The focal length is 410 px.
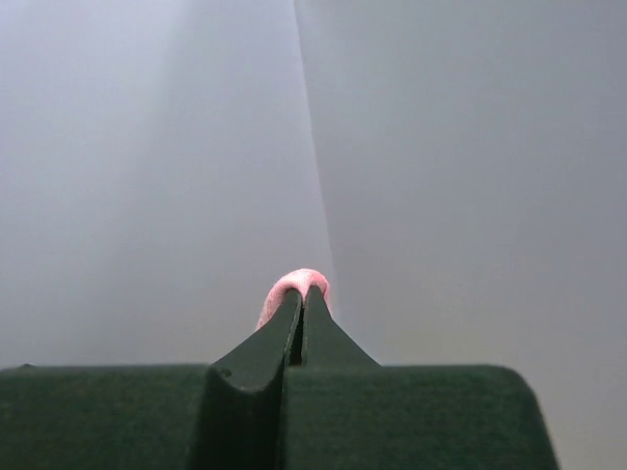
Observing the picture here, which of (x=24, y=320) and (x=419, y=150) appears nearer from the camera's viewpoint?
(x=419, y=150)

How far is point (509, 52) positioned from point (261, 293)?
2.405ft

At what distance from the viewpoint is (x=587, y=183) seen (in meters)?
0.46

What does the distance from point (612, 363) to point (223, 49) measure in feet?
2.73

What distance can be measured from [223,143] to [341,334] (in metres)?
0.82

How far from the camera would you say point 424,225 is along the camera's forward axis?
736mm

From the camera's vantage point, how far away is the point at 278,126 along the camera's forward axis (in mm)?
919

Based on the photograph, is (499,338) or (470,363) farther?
(470,363)

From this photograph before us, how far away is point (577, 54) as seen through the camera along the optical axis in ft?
1.43

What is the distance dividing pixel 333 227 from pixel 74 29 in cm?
65.6

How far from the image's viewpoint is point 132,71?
2.474 ft

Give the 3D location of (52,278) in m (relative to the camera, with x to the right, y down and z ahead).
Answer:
(-0.495, 0.083, 0.779)

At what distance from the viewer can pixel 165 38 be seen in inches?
30.11

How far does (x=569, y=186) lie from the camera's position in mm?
484

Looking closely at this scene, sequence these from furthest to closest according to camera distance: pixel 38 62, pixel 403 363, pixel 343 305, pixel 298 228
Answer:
pixel 343 305 > pixel 298 228 > pixel 403 363 > pixel 38 62

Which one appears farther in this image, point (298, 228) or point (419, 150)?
point (298, 228)

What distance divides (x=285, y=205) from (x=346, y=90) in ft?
0.99

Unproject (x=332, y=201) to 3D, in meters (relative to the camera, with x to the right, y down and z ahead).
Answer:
(0.047, -0.081, 1.005)

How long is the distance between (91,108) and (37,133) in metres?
0.10

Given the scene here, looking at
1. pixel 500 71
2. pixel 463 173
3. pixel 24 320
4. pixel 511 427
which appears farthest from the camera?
pixel 24 320

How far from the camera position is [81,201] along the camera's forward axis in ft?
2.53

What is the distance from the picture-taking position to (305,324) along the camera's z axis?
0.10m

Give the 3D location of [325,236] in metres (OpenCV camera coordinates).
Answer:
(0.031, 0.003, 1.063)
